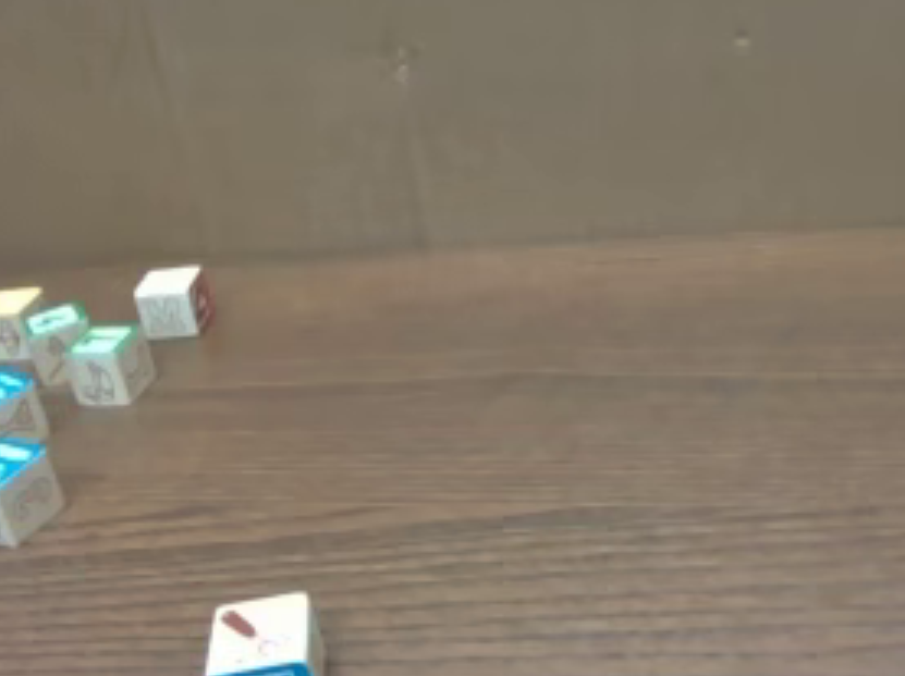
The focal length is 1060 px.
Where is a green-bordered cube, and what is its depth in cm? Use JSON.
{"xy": [106, 360], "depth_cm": 51.6}
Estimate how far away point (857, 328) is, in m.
0.504
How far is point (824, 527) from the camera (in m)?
0.379
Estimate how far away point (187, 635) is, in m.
0.372
